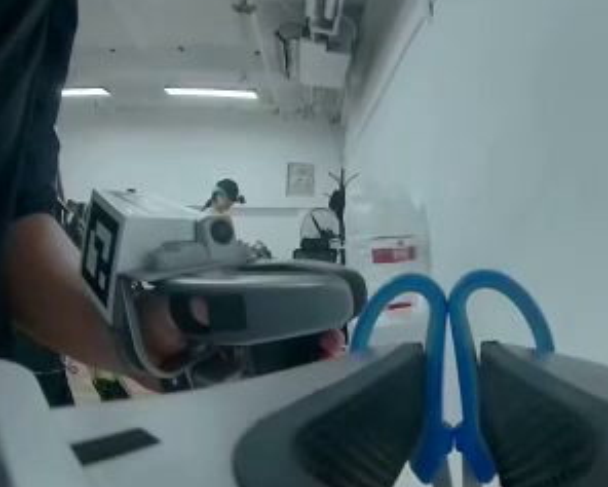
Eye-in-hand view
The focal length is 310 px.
Looking through the camera, the point at (315, 118) is about 515 cm away.
The distance between the lens and the point at (411, 31) is 122 cm.
The z-distance from the camera to the point at (257, 311) is 15 cm.
Seen from the camera, of the point at (463, 17) and the point at (255, 111) the further one is the point at (255, 111).
The estimated depth of the point at (241, 21) from the camera is 304 cm.
The camera is separated from the point at (286, 317) by 15 cm.
